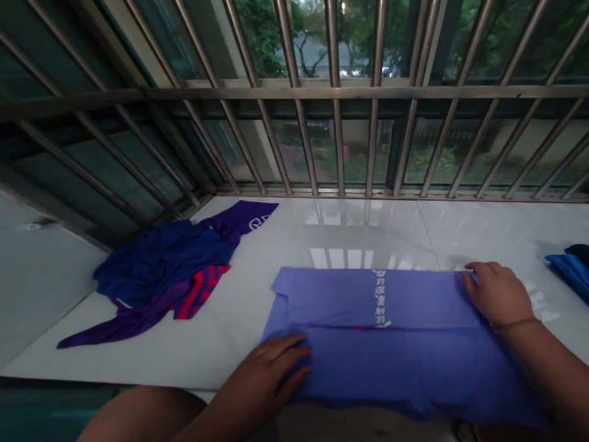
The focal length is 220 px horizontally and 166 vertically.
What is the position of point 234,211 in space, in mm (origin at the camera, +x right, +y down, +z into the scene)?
(-194, -46, 848)

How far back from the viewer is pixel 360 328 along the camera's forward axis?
422 millimetres

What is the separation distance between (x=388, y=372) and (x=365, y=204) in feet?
2.212

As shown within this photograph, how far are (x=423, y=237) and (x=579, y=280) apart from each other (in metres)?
0.528

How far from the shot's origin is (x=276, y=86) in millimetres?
578

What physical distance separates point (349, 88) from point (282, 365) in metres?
0.743

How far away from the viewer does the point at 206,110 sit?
73.7 centimetres

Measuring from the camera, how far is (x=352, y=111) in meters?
0.569

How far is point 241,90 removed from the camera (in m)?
0.586

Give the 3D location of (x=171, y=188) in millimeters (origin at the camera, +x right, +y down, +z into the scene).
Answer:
(-376, -140, 833)

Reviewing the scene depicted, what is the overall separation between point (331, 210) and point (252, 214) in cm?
31.0

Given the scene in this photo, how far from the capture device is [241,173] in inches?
44.17

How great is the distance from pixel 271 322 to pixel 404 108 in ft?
2.489

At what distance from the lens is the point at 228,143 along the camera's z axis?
106.9 cm

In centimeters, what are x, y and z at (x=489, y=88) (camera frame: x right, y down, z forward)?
(45.2, -41.3, 41.5)

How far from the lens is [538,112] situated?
45.5 cm

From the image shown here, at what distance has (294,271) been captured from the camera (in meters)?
0.562

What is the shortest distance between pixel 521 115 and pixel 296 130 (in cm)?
286.1
